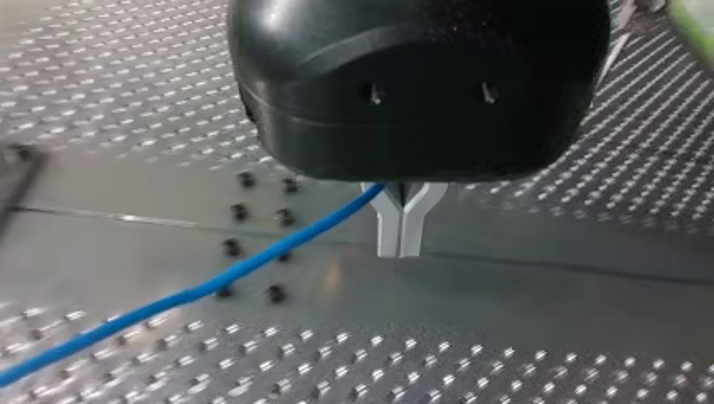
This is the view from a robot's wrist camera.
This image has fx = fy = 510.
<question>Which one is closer up, the spot at (41, 386) or the spot at (586, 261)?</question>
<answer>spot at (41, 386)</answer>
<question>Which one is closer up, the spot at (79, 111) or the spot at (66, 290)?</question>
<answer>spot at (66, 290)</answer>
<question>Please compute the straight-line distance between the spot at (79, 111) and the spot at (430, 325). Use inches. Leave out the unit.</question>
<answer>11.3</answer>
<question>Please report the distance between the lens and the spot at (66, 201). Use inches. Leave out the unit.</question>
<answer>12.3</answer>
<question>Is the spot at (430, 325) out past 6.7 inches from the camera?</question>
<answer>yes</answer>
<question>need distance the spot at (41, 386) to the spot at (586, 261)
Use inches. Leave out the unit.</question>
<answer>13.3</answer>
<question>I need to know: is the spot at (298, 281) over 5 inches from the camera?</question>
<answer>yes</answer>
